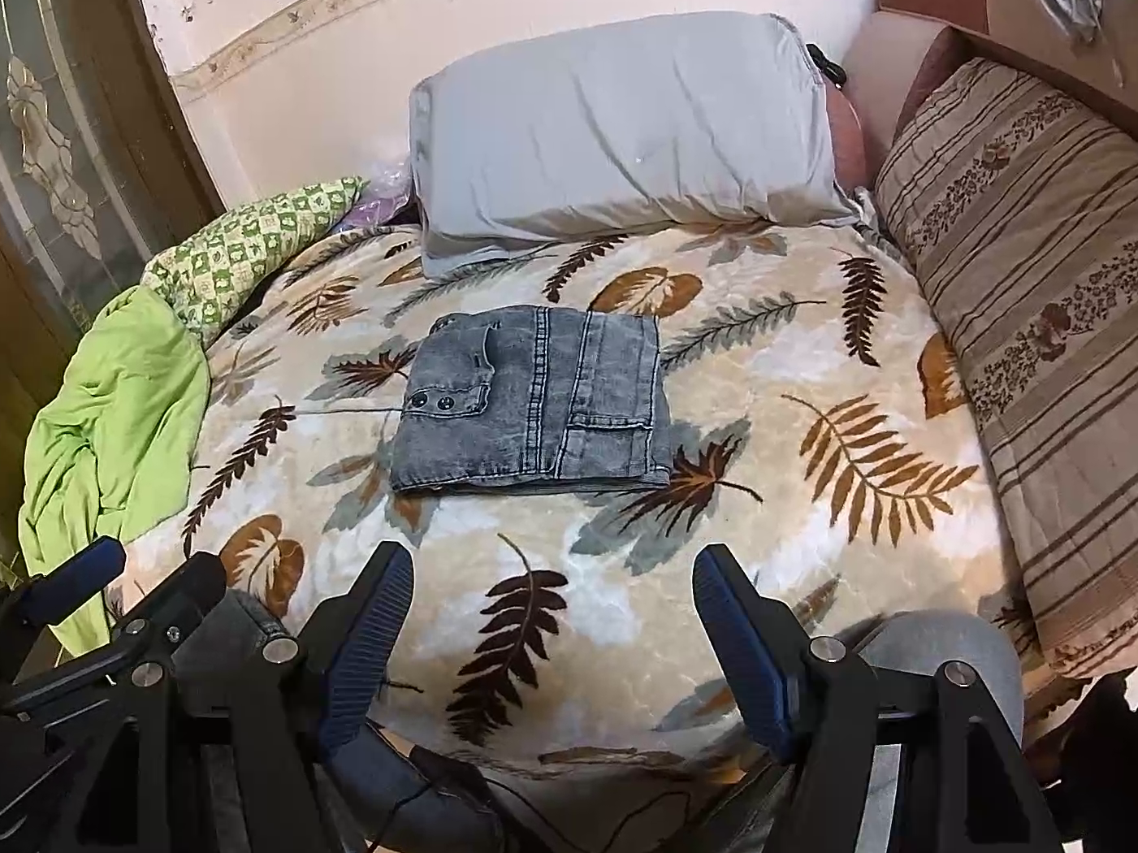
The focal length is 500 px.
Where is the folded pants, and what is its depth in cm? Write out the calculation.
Location: (531, 400)
Edges: (403, 401), (665, 398)
Apparent size = sqrt((665 - 403)^2 + (401 - 398)^2) = 262 px
Actual size ≈ 23.1 cm
Depth = focal length * actual size / apparent size = 500 * 23.1 / 262 = 44.1 cm
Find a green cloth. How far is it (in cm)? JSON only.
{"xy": [118, 413], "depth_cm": 49.8}
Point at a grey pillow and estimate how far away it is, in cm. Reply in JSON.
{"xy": [629, 122], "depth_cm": 63.7}
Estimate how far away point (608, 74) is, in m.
0.639
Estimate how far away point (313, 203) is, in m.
0.850
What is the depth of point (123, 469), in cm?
48.9
